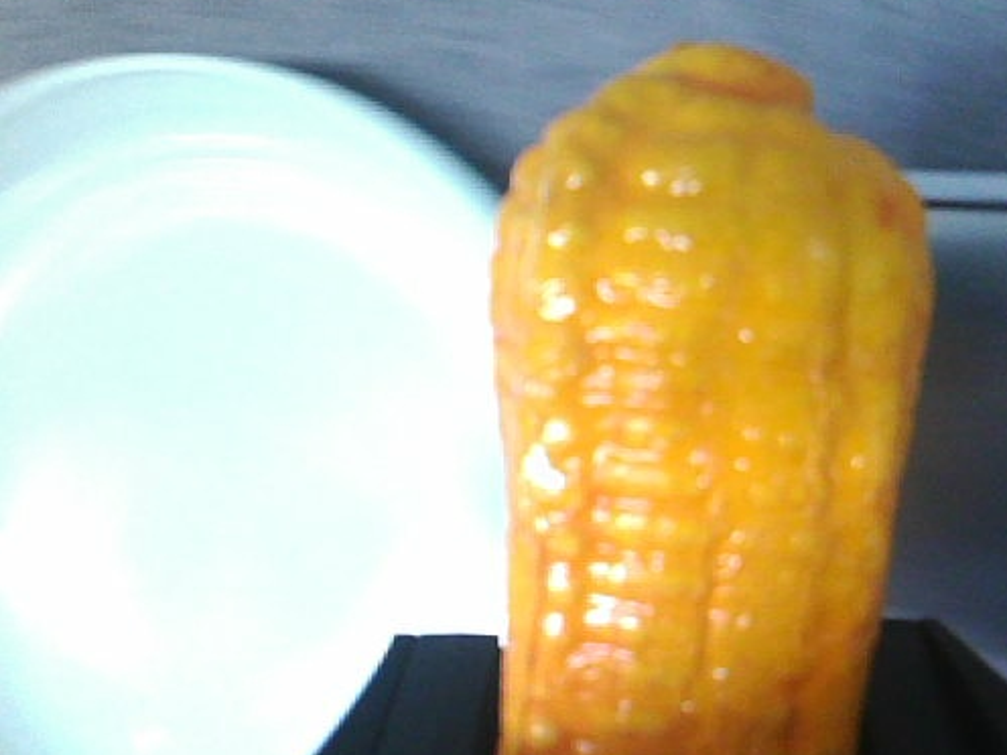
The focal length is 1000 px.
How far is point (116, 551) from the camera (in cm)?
22.9
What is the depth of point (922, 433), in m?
0.177
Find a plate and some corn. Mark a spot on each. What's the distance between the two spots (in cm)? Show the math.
Plate: pixel (248, 447), depth: about 22.1 cm
Corn: pixel (713, 268), depth: about 8.3 cm
Difference in the image plane: about 9.4 cm
Depth difference = 22.1 - 8.3 = 13.8 cm
Total distance = sqrt(difference in the image plane^2 + depth difference^2) = sqrt(9.4^2 + 13.8^2) = 16.7 cm
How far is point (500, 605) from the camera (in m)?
0.207
